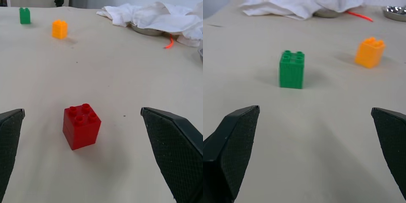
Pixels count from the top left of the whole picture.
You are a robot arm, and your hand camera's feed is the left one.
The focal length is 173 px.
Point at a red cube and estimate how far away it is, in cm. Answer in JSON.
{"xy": [82, 126], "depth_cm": 16.6}
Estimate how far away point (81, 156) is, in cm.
18.0
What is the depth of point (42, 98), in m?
0.247
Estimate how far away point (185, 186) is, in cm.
6.5
